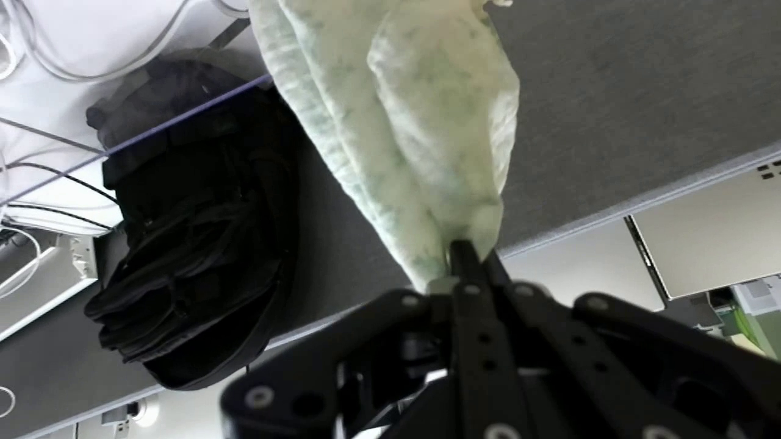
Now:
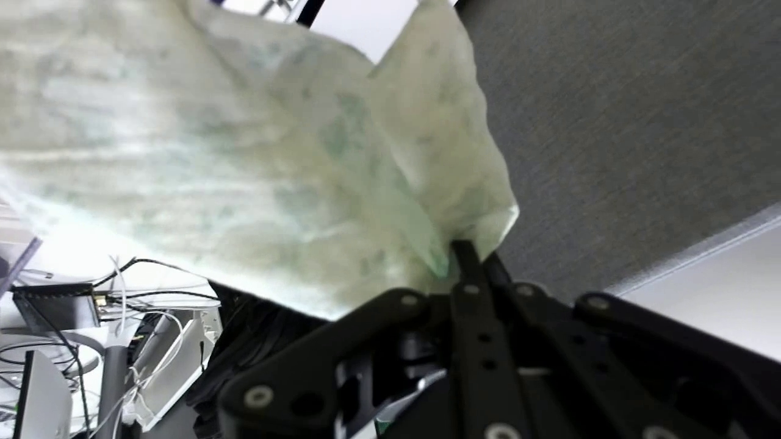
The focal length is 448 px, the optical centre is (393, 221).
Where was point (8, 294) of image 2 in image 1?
out of view
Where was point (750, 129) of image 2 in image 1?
[612, 155]
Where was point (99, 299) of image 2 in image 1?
out of view
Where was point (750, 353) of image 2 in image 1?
on the gripper
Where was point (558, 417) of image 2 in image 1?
on the gripper
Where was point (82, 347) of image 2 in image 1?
out of view
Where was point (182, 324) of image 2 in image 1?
[40, 248]
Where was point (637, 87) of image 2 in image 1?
[549, 111]
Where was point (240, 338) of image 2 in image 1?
[174, 250]
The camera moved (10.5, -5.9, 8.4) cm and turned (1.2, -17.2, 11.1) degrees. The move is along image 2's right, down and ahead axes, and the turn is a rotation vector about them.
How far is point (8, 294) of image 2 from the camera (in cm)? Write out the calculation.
Match in image 1: out of view, so can't triangulate
Estimated depth ≈ 88.7 cm
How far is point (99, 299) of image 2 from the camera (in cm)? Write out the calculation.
Match in image 1: out of view, so can't triangulate
Estimated depth ≈ 99.2 cm
